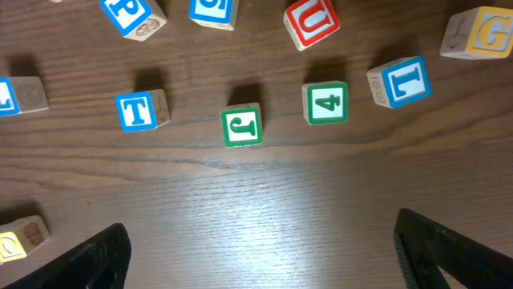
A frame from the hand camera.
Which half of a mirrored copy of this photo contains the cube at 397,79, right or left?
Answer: Left
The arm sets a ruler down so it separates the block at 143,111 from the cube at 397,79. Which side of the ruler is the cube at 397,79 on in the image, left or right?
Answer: Right
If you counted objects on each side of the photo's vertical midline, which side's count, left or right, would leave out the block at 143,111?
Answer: Right
